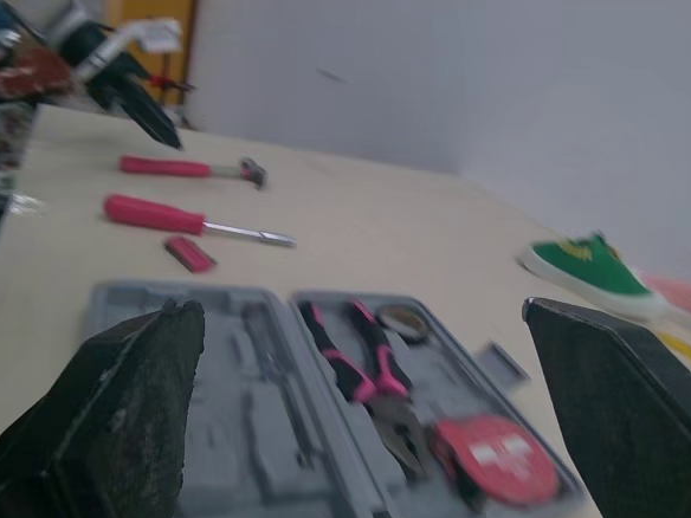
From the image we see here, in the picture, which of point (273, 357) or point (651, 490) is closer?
point (651, 490)

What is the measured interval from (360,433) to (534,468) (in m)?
0.093

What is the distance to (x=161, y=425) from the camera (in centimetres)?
7.3

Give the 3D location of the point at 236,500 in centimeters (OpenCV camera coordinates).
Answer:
(-4.6, 10.1, 18.9)

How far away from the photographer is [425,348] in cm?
33.8

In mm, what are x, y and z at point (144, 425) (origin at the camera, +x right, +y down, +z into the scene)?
(-29, 24, 66)

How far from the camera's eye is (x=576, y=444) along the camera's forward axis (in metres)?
0.080

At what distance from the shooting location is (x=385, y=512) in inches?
7.78

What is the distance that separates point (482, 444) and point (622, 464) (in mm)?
198

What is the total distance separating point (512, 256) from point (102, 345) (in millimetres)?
642

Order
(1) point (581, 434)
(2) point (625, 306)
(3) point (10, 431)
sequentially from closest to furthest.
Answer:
(3) point (10, 431) → (1) point (581, 434) → (2) point (625, 306)

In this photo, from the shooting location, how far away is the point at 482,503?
219mm

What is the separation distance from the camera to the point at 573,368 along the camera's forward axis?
82 millimetres

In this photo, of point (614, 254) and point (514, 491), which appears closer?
point (514, 491)

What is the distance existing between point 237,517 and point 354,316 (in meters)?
0.182

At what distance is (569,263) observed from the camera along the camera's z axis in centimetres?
60.9

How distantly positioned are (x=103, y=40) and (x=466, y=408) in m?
0.486

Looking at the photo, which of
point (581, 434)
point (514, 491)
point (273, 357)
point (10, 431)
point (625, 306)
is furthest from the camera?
point (625, 306)

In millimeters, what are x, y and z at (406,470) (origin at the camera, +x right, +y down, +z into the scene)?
(30, 103, 224)

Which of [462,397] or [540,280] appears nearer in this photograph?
[462,397]

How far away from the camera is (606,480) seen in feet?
0.235

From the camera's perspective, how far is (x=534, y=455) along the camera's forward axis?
0.804 ft

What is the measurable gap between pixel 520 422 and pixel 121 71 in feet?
1.606
